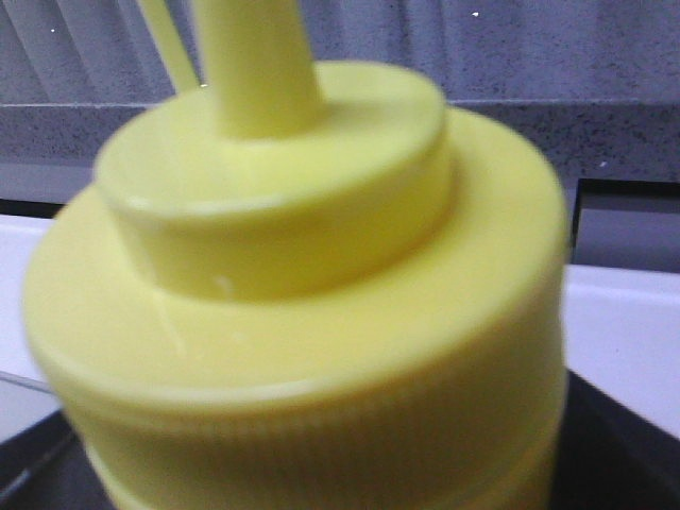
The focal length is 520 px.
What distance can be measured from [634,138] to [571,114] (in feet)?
0.10

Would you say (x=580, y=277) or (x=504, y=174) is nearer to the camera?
(x=504, y=174)

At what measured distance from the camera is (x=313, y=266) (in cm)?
4.4

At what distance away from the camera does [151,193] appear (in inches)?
1.80

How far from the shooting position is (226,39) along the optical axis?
0.05 m

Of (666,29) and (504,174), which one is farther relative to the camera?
(666,29)

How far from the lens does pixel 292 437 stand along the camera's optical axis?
0.132 ft

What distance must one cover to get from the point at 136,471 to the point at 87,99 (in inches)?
13.89

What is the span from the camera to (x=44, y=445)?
76 mm

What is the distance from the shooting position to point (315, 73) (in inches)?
2.04

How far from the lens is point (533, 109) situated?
24.8cm

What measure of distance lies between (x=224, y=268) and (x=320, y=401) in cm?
1.4

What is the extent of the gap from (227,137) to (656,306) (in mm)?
268

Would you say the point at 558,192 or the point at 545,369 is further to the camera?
the point at 545,369

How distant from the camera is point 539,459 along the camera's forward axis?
65 millimetres

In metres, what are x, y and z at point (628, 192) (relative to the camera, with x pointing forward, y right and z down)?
(0.275, 0.152, -0.026)

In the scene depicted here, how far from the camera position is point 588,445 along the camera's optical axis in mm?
84

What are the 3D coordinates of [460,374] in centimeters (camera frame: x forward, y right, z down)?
(4.1, 1.0, 1.0)

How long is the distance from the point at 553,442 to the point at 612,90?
21.7 centimetres

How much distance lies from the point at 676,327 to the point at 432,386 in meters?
0.26

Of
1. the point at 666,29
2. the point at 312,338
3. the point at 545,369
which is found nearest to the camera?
the point at 312,338

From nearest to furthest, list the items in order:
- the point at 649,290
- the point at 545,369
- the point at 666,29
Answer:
the point at 545,369 < the point at 649,290 < the point at 666,29

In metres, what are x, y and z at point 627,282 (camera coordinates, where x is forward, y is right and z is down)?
(0.273, 0.151, 0.020)
